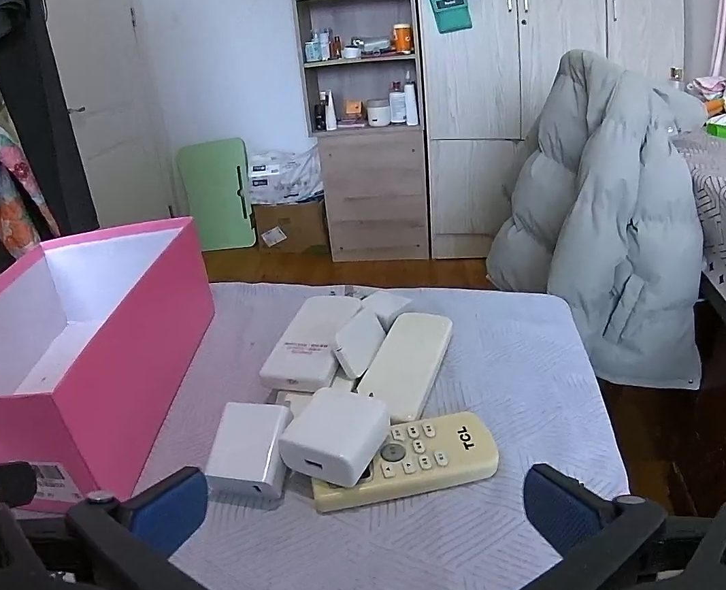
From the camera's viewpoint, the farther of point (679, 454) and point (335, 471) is point (679, 454).
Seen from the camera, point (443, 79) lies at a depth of 189 cm.
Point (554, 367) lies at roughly 41 cm from the camera.
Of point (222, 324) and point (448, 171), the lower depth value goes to point (222, 324).
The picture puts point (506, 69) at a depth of 183 cm.
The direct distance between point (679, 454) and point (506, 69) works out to 154 cm.
